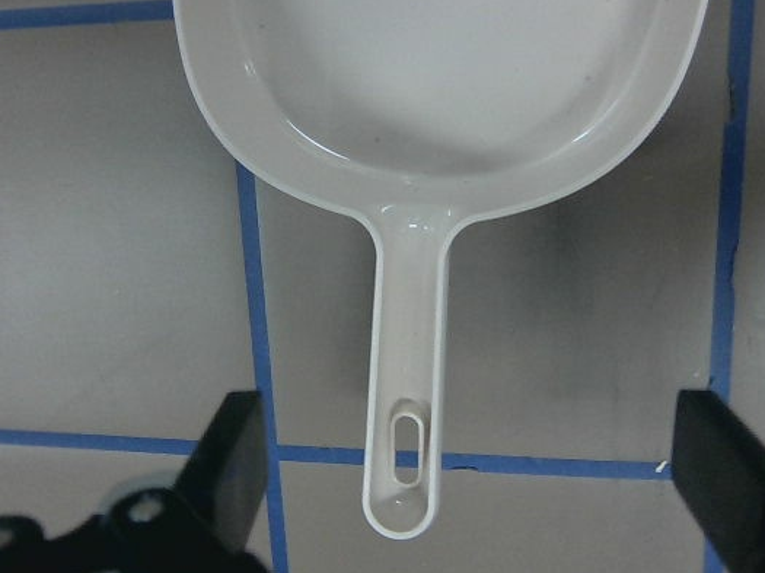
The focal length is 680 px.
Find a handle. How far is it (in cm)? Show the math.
Location: (413, 239)
Edge pixels: (403, 539), (412, 211)
Apparent size = sqrt((412 - 403)^2 + (539 - 211)^2) = 328 px
Actual size ≈ 13.1 cm
Distance = focal length * actual size / apparent size = 680 * 13.1 / 328 = 27.2 cm
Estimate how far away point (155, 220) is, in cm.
36.2
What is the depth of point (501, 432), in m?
0.36
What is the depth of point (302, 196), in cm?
28.3
